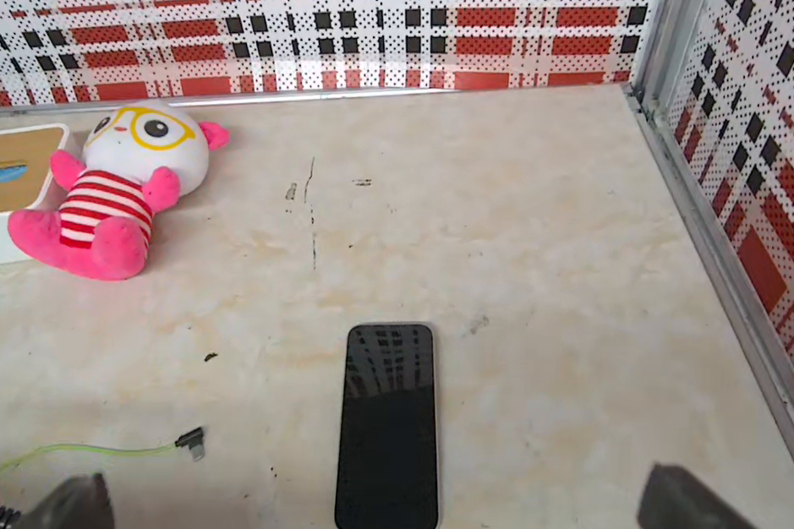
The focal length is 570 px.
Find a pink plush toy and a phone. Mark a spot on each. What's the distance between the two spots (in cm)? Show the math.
Pink plush toy: pixel (145, 153), depth ~ 53.3 cm
Phone: pixel (388, 488), depth ~ 38.8 cm
Difference across the image ~ 31.6 cm
Depth difference = 53.3 - 38.8 = 14.5 cm
Total distance = sqrt(difference across the image**2 + depth difference**2) = sqrt(31.6**2 + 14.5**2) = 34.8 cm
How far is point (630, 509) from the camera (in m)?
0.375
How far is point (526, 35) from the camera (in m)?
0.680
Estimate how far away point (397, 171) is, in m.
0.604
